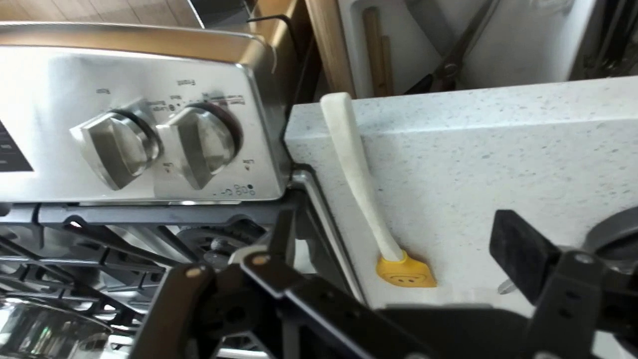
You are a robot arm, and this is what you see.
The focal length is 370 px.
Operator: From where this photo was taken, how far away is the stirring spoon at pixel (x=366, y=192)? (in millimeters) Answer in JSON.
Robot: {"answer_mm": 290}
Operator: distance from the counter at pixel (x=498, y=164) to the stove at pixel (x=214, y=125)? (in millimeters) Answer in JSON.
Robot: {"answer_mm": 203}
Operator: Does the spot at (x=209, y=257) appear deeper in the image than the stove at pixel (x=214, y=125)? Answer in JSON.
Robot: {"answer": true}
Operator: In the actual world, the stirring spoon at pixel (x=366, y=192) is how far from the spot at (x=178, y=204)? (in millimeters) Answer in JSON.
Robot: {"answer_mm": 165}
